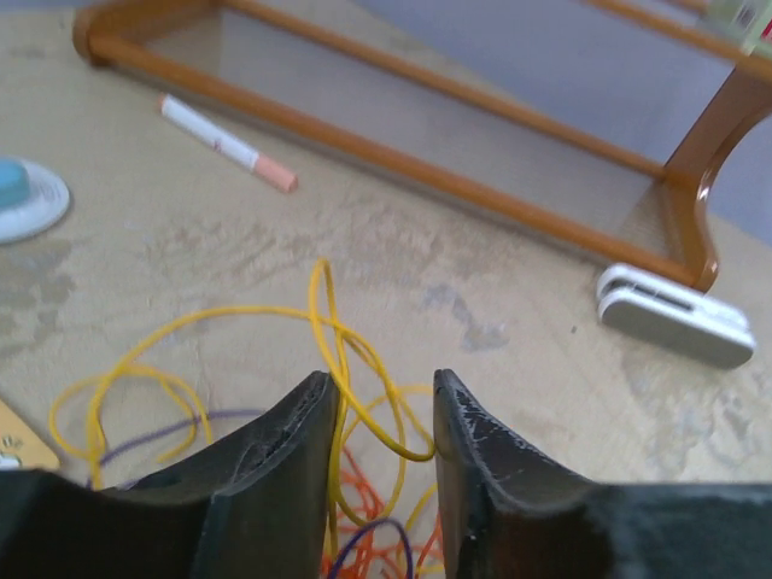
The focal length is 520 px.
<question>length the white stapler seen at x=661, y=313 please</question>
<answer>~10.6 centimetres</answer>
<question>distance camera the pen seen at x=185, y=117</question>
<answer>~36.1 centimetres</answer>
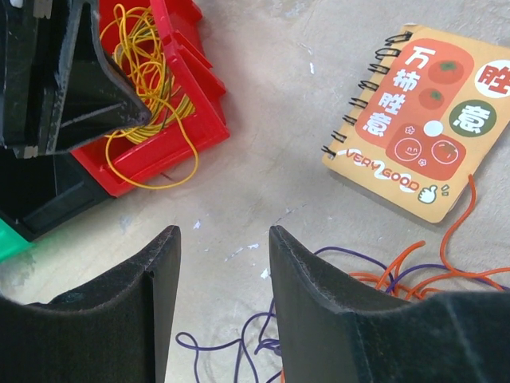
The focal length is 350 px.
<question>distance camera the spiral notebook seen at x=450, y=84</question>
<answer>~20.1 centimetres</answer>
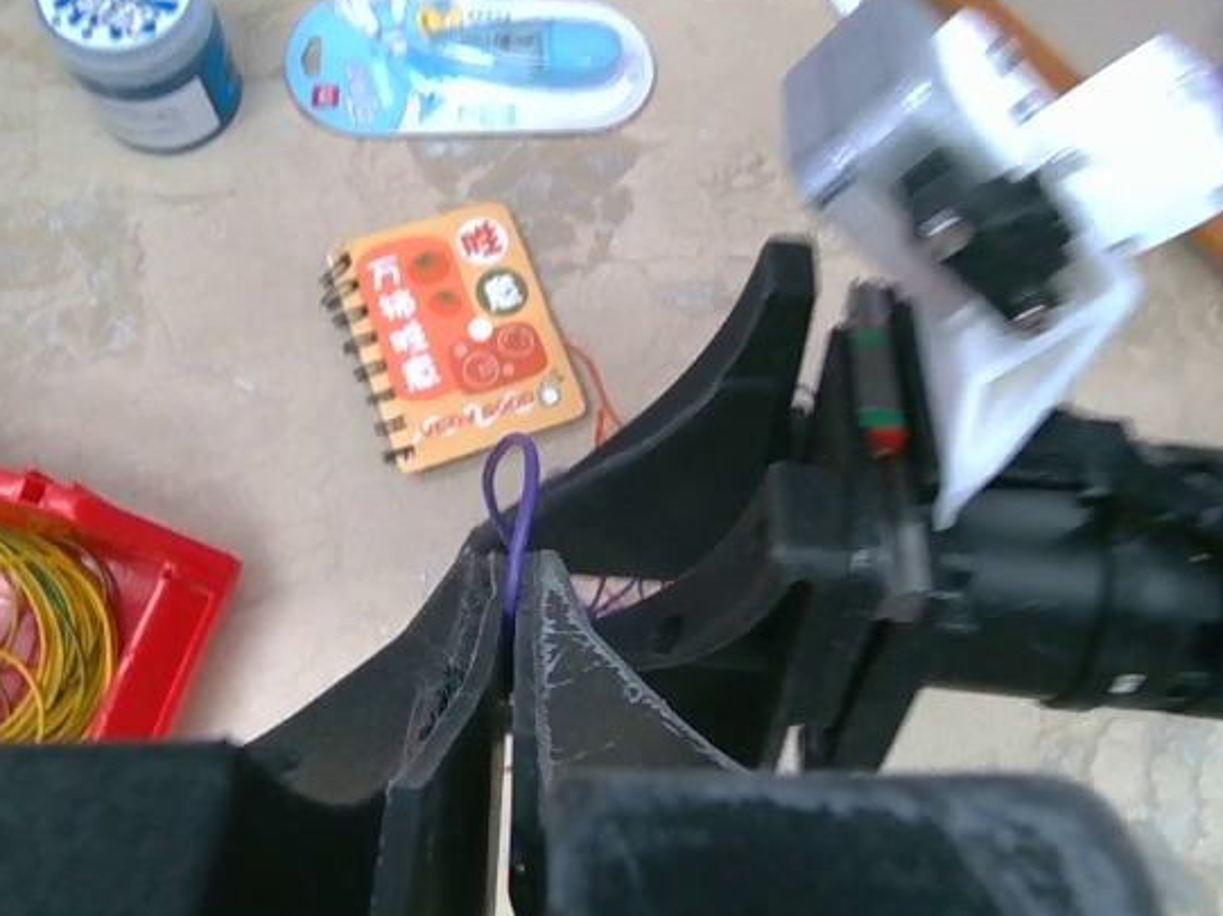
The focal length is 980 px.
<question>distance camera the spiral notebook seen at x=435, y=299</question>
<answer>~40.7 centimetres</answer>
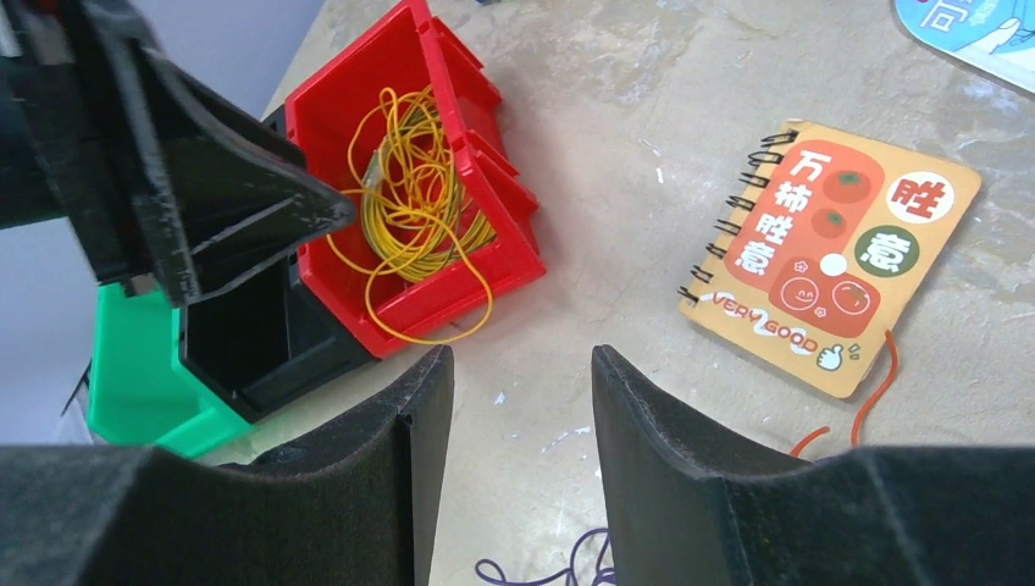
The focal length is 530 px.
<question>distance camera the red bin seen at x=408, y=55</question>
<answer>~33.2 centimetres</answer>
